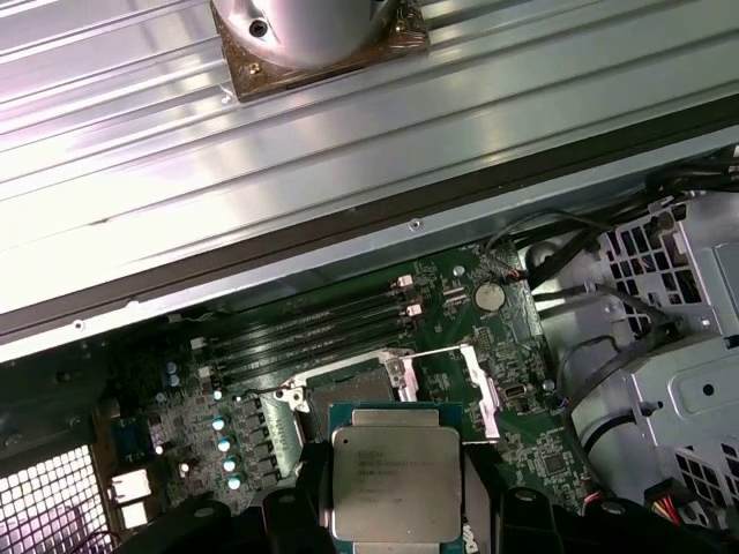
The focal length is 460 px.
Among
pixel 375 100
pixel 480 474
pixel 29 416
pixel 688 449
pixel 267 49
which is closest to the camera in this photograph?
pixel 480 474

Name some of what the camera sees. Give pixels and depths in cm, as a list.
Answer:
- lid (395, 473): 14.8 cm

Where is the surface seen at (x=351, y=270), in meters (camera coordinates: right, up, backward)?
(-0.012, 0.008, -0.301)

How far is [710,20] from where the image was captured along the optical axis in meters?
0.362

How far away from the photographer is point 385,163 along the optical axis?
1.180 feet

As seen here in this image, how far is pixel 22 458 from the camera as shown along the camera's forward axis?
0.235 metres

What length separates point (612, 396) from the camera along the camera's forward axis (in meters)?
0.328

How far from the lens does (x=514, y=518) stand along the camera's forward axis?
9.9cm

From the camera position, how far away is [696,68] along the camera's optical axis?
1.176 feet

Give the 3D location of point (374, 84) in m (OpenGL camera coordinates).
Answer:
(0.004, 0.160, -0.366)

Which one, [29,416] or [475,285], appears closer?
[29,416]

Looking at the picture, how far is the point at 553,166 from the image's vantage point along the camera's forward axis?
179 mm

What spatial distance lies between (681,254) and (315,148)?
260 millimetres

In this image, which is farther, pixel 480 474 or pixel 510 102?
pixel 510 102

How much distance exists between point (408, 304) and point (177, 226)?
193 mm

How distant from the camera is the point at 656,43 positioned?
14.27 inches

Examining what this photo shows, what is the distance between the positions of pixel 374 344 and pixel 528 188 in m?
0.173

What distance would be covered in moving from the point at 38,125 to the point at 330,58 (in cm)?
24.6
